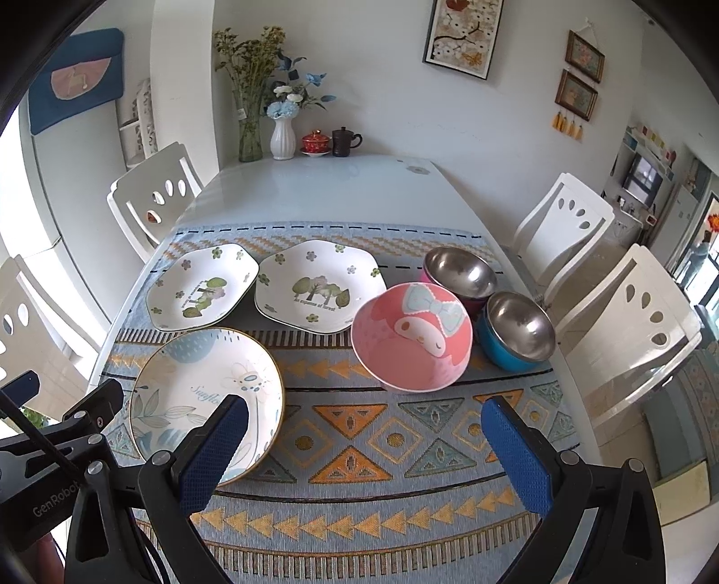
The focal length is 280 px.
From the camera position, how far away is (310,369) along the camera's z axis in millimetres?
334

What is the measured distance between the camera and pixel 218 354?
1.045 feet

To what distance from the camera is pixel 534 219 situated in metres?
1.060

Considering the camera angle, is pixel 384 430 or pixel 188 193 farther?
pixel 188 193

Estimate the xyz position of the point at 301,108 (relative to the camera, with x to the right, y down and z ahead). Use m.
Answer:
(-0.211, -0.729, 0.735)

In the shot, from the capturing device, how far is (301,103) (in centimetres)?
71.2

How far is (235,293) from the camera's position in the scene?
384 mm

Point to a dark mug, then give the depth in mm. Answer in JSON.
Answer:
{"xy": [344, 140], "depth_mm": 846}

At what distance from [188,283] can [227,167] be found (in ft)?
2.136

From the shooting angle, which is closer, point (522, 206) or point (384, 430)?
point (384, 430)

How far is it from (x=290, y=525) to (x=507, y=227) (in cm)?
144.7

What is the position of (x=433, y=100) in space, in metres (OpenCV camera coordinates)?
(0.267, -0.829, 0.782)

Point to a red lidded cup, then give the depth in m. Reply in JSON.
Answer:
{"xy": [316, 143], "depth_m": 0.823}

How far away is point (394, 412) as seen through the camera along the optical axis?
0.308 metres

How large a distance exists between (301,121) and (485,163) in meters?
0.780

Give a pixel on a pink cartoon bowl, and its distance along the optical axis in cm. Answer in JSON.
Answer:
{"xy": [411, 337], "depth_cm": 36.9}

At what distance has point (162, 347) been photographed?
29.0 cm

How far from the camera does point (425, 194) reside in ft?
2.362

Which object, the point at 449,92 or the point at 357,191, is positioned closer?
the point at 357,191

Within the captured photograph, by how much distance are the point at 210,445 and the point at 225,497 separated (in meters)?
0.222
